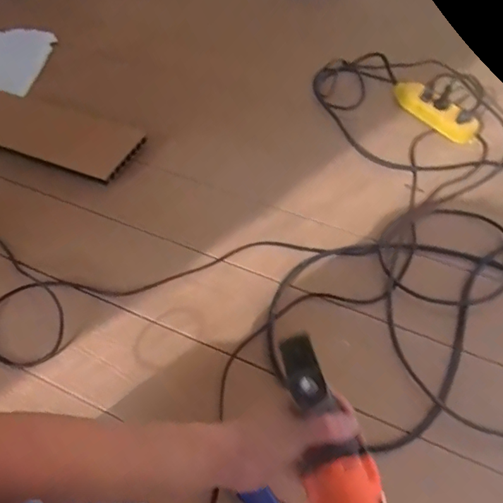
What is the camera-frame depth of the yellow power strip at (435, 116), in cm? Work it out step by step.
Edges: (395, 85), (474, 137)
Real span parallel to the image plane: about 19.9 cm
Span in pixels = sqrt((474 - 395)^2 + (137 - 85)^2) = 95 px
Focal length: about 480 px
Distance from the camera = focal length * real span / span in pixels = 480 * 19.9 / 95 = 100.5 cm
